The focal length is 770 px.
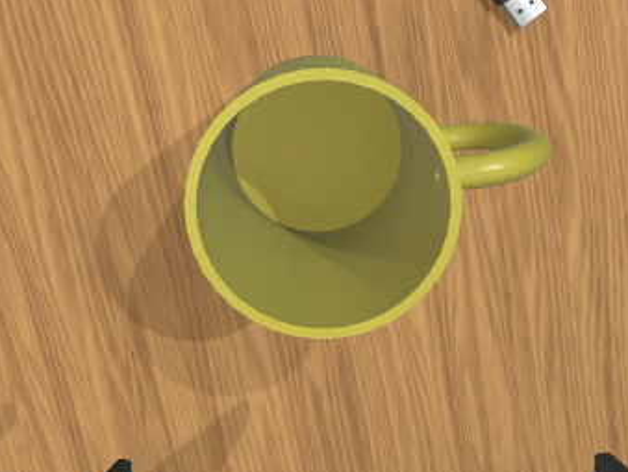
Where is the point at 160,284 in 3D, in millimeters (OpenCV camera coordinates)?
(-65, 20, 324)

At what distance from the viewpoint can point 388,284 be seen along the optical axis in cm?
22.9

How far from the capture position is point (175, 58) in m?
0.300

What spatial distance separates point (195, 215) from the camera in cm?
20.4

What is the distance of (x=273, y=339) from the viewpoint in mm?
331

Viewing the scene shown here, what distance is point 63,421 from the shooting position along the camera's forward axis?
339mm

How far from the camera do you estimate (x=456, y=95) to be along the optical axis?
1.001 ft

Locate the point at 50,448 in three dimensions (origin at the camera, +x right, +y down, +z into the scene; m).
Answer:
(-0.116, 0.094, 0.343)

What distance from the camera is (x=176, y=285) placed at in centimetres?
32.4

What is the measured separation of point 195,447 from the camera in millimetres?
343

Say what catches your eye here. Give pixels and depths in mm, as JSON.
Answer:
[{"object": "mug", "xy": [336, 197], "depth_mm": 311}]
